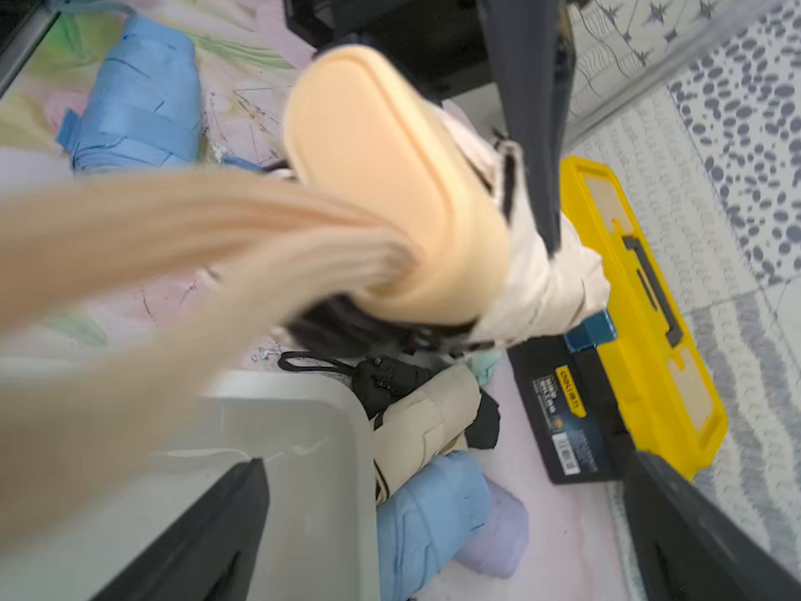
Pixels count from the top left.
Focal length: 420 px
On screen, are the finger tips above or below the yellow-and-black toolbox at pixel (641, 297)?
The finger tips appear below the yellow-and-black toolbox at pixel (641, 297) in the frame.
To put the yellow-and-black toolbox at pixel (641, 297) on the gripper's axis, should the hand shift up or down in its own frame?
The gripper should go down.
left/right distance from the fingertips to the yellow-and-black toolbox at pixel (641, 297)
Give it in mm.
221 millimetres right, more or less.
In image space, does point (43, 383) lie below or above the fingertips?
In the picture, point (43, 383) is above the fingertips.
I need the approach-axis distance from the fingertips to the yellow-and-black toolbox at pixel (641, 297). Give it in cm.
Estimated 33.7 centimetres.
